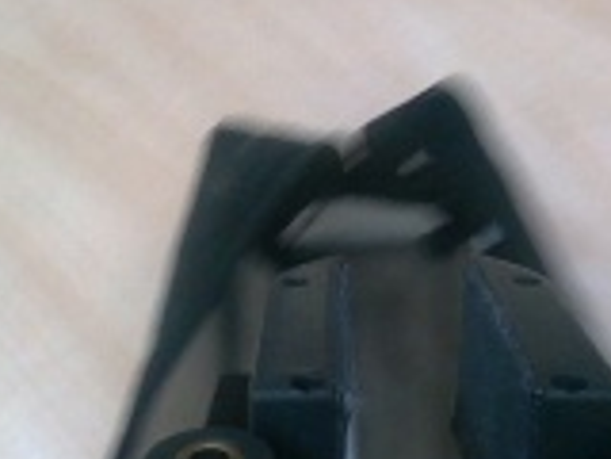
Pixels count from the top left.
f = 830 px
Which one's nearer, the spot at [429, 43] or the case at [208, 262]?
Comparing how far the spot at [429, 43] and the case at [208, 262] are from the camera, the nearer is the case at [208, 262].
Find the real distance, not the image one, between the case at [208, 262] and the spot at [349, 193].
Measured point to point, the case at [208, 262] and the spot at [349, 193] are 0.065 meters apart.
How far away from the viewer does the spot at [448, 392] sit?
Relative to the camera, the spot at [448, 392] sits at a depth of 0.216 meters.
